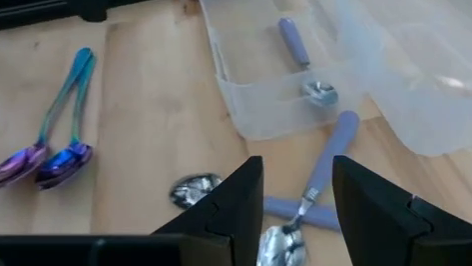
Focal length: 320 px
[request] In this photo, would you say the silver spoon @ <281, 245> is down or up from the teal-handled spoon @ <25, 161>? Return JSON.
[reply] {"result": "down"}
[request] Would the teal-handled spoon @ <25, 161> need to be nudged right or left to be horizontally centred in the image? Return JSON.
[reply] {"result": "right"}
[request] hey, quick one: if someone slid the lavender handle @ <290, 35> over to the silver spoon @ <281, 245>, would it be getting closer to the camera or farther from it? Return JSON.
[reply] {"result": "closer"}
[request] which way does the teal-handled spoon @ <25, 161> need to move to get to the silver spoon @ <281, 245>? left or right? Return JSON.
[reply] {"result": "right"}
